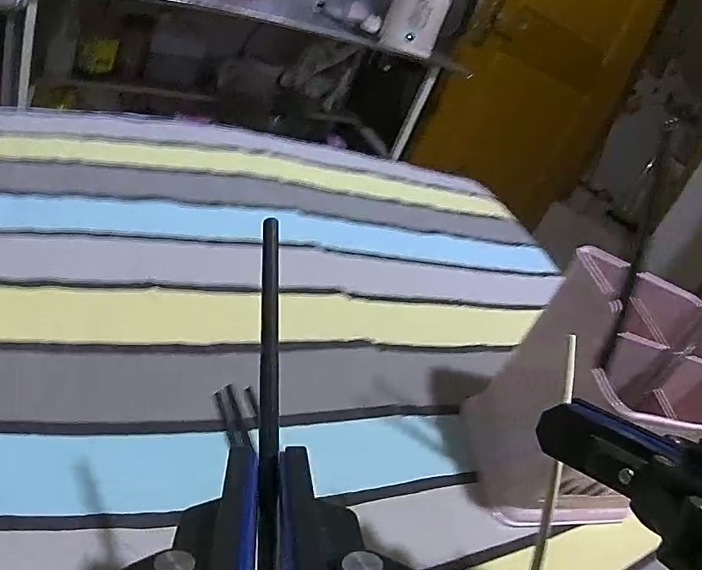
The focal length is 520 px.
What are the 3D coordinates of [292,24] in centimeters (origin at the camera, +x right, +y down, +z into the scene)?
(-11.4, -59.5, 107.7)

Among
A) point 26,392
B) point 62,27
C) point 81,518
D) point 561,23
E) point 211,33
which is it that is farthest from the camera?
point 561,23

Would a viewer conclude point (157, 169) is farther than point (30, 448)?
Yes

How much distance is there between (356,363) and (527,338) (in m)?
0.110

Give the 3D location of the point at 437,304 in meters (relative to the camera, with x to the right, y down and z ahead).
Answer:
(0.072, 0.016, 0.426)

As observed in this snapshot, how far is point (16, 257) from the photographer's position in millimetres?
283

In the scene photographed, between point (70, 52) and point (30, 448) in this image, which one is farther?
point (70, 52)

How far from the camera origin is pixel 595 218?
3.479 meters

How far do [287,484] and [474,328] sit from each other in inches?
13.44

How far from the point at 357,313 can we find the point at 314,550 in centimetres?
29.2

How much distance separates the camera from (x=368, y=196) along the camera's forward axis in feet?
1.742

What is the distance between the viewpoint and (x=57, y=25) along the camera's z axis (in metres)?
1.064

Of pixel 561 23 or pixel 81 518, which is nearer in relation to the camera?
pixel 81 518

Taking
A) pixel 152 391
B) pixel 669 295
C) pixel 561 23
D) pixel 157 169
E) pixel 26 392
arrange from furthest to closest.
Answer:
1. pixel 561 23
2. pixel 157 169
3. pixel 669 295
4. pixel 152 391
5. pixel 26 392

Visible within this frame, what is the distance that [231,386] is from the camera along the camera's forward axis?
11.05 inches

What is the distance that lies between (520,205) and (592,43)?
0.724m

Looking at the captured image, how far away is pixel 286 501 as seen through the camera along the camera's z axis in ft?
0.315

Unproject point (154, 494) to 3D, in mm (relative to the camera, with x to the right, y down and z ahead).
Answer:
(-89, 97, 214)

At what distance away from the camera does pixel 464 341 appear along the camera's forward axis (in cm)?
40.3

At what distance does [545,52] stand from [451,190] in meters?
1.202

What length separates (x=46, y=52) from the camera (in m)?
1.096

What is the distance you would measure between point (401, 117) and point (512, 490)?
1.311 m

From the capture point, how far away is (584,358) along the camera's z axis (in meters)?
0.254
